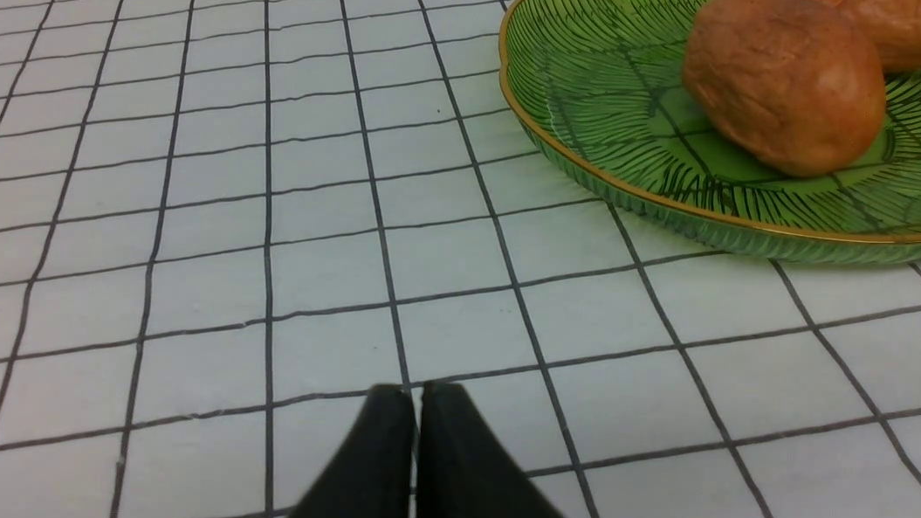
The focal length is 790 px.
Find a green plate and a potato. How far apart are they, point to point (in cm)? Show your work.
Green plate: at (594, 28), depth ≈ 41.4 cm
Potato: at (781, 63), depth ≈ 29.9 cm
Gap in the image plane ≈ 6.2 cm
Depth gap = 41.4 - 29.9 = 11.5 cm
Total distance = √(gap in the image plane² + depth gap²) = √(6.2² + 11.5²) = 13.1 cm
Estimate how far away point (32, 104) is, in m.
0.42
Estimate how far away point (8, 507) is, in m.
0.25
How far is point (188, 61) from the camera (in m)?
0.45
